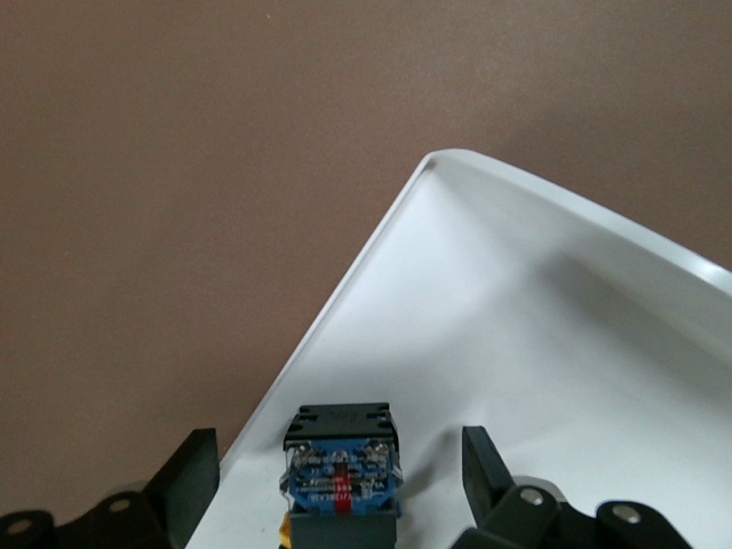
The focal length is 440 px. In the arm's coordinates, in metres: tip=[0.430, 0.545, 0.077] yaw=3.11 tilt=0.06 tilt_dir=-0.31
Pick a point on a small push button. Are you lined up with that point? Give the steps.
Small push button: pixel (340, 462)
Going straight down, the gripper lands at: (339, 437)
Gap right in the image ≈ 0.004 m
Gap up in the image ≈ 0.006 m (measured in the arm's xy plane; from this camera angle, the point appears below the landing spot)
Image right, in the arm's axes = (cos(yaw), sin(yaw)) = (cos(3.11), sin(3.11)) = (-1.000, 0.032)
Image up, in the arm's axes = (-sin(yaw), cos(yaw)) = (-0.032, -1.000)
Move = gap right × image right + gap up × image up = 0.004 × (-1.000, 0.032) + 0.006 × (-0.032, -1.000) = (-0.004, -0.006) m
Target = tip + move = (0.430, 0.545) + (-0.004, -0.006) = (0.426, 0.539) m
Distance to move = √((-0.004)² + (-0.006)²) = 0.007 m
Lined up (within 0.02 m)? 0.007 < 0.02, so yes
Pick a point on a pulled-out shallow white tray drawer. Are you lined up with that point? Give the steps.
Pulled-out shallow white tray drawer: pixel (549, 343)
Going straight down, the gripper lands at: (339, 437)
Gap right in the image ≈ 0.076 m
Gap up in the image ≈ 0.035 m
Image right, in the arm's axes = (cos(yaw), sin(yaw)) = (cos(3.11), sin(3.11)) = (-1.000, 0.032)
Image up, in the arm's axes = (-sin(yaw), cos(yaw)) = (-0.032, -1.000)
Move = gap right × image right + gap up × image up = 0.076 × (-1.000, 0.032) + 0.035 × (-0.032, -1.000) = (-0.077, -0.033) m
Target = tip + move = (0.430, 0.545) + (-0.077, -0.033) = (0.353, 0.512) m
Distance to move = √((-0.077)² + (-0.033)²) = 0.084 m
Lined up (within 0.02 m)? 0.084 ≥ 0.02, so no
